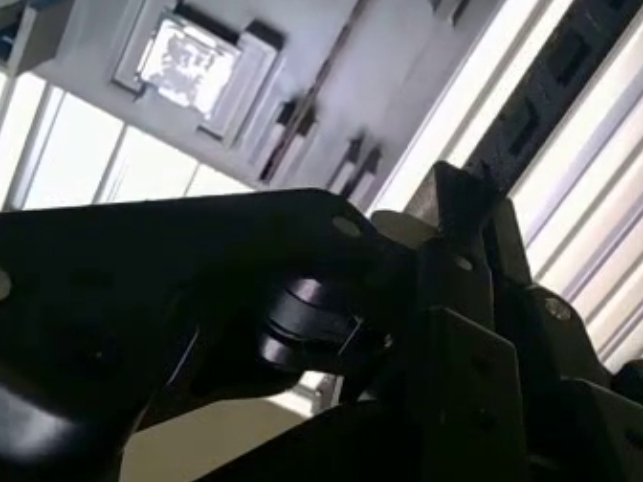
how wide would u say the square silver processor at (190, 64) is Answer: 38 mm
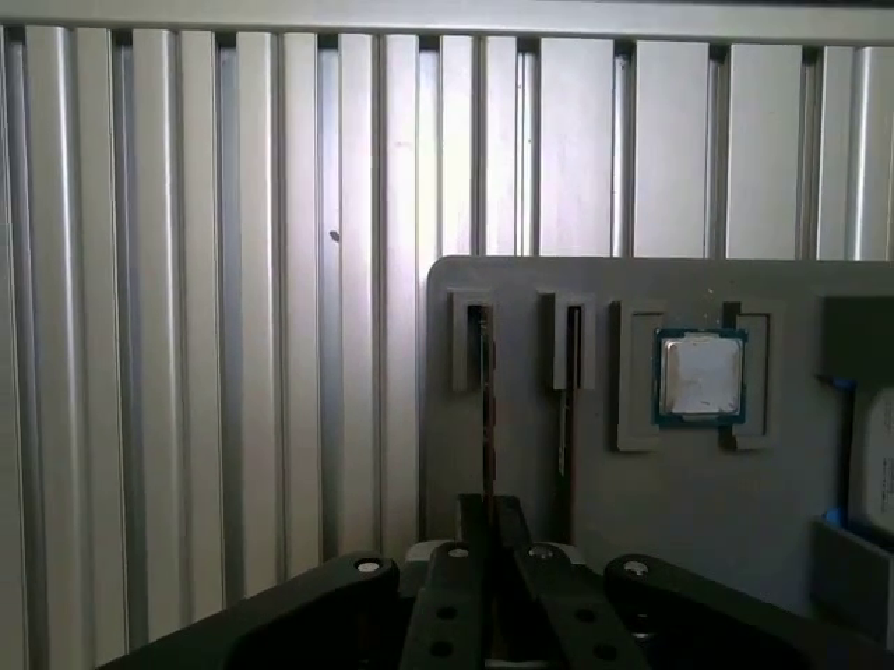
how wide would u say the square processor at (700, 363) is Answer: 34 mm
